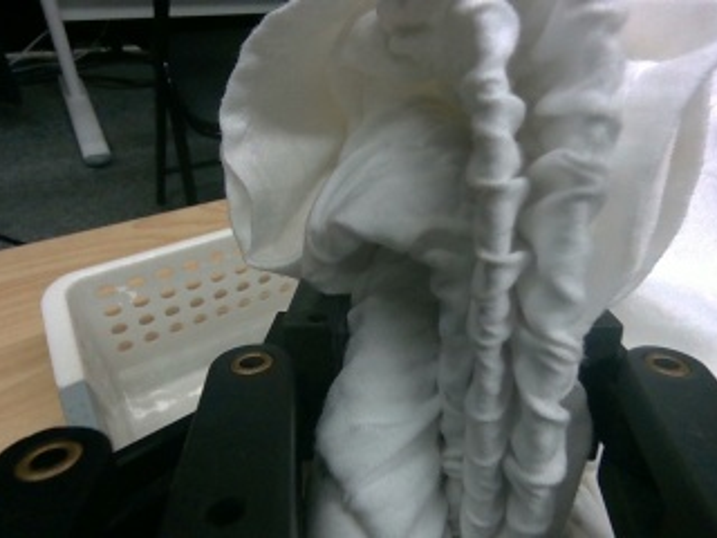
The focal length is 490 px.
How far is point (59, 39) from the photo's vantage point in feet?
4.877

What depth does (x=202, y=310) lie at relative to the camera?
0.311 m

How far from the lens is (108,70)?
5.580 ft

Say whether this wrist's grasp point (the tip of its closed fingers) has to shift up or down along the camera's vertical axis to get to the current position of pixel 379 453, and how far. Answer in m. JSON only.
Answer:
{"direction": "down", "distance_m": 0.020}

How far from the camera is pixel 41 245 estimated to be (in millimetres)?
373

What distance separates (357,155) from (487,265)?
0.095 feet

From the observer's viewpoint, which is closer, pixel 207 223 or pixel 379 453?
pixel 379 453

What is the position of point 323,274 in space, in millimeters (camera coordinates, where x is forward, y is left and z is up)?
(87, 6, -1)

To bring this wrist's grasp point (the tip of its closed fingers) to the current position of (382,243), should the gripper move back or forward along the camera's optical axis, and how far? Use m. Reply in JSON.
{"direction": "back", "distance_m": 0.038}

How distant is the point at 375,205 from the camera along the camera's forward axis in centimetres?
7.4

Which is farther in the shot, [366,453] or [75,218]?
[75,218]

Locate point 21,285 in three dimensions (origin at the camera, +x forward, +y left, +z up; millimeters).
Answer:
(345, 231, -12)

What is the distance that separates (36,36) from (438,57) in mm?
2003

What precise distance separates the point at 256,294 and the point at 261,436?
0.897 feet

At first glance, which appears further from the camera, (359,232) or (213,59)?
(213,59)

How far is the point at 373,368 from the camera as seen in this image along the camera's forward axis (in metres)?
0.078

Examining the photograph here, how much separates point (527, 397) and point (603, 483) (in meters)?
0.021

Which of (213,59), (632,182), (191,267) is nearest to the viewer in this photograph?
(632,182)

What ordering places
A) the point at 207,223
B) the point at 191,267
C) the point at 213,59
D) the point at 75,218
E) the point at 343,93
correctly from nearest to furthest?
the point at 343,93, the point at 191,267, the point at 207,223, the point at 213,59, the point at 75,218

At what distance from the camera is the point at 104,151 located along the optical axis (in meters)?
1.421

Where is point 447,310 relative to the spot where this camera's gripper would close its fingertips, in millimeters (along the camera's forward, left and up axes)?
(-39, 2, 1)

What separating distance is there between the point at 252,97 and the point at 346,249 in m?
0.031

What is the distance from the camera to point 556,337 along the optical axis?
60mm

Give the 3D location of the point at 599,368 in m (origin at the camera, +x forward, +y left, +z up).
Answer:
(0.073, -0.037, -0.016)

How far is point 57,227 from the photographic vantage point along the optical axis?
48.73 inches

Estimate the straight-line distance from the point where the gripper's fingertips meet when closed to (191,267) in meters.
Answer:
0.208
